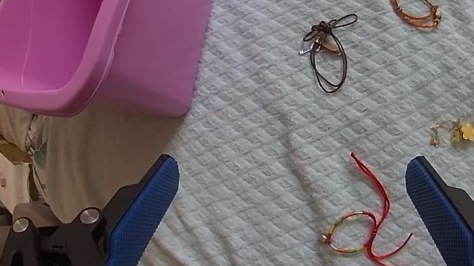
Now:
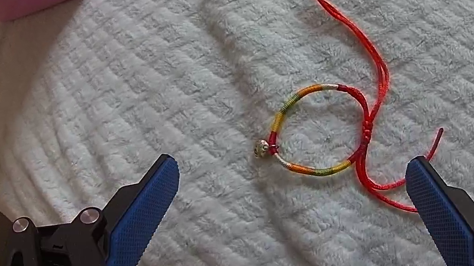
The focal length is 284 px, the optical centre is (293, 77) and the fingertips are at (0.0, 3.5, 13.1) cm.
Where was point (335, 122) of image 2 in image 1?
[359, 226]
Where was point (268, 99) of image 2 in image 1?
[328, 217]
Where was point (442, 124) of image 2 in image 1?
[414, 228]
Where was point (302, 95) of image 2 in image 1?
[345, 217]
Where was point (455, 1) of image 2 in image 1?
[440, 156]
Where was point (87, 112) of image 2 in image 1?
[208, 208]
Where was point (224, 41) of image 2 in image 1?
[303, 182]
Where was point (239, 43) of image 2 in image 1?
[312, 185]
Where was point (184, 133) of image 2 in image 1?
[280, 228]
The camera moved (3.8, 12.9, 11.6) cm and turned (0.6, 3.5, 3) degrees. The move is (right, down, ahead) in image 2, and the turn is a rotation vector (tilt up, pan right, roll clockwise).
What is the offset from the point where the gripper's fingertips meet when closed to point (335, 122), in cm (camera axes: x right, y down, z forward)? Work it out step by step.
In image 1: (359, 226)
Lens distortion: too large to triangulate
Depth: about 14.0 cm
Right of the camera = (x - centre x) * depth / focal length = (335 - 293) * 14.0 / 284 = 2.1 cm
Down from the camera = (y - centre y) * depth / focal length = (122 - 77) * 14.0 / 284 = 2.2 cm
From the fingertips = (right, down, depth) - fingertips = (2.1, 2.2, 14.0) - (0.0, 3.5, 13.1) = (2.1, -1.3, 0.9) cm
Would the fingertips close on that exact spot? maybe
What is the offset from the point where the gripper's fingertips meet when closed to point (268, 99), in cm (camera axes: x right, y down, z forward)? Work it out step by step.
In image 1: (328, 217)
Lens distortion: too large to triangulate
Depth: about 14.6 cm
Right of the camera = (x - centre x) * depth / focal length = (268 - 293) * 14.6 / 284 = -1.3 cm
Down from the camera = (y - centre y) * depth / focal length = (99 - 77) * 14.6 / 284 = 1.1 cm
From the fingertips = (right, down, depth) - fingertips = (-1.3, 1.1, 14.6) - (0.0, 3.5, 13.1) = (-1.3, -2.4, 1.5) cm
Would the fingertips close on that exact spot? no
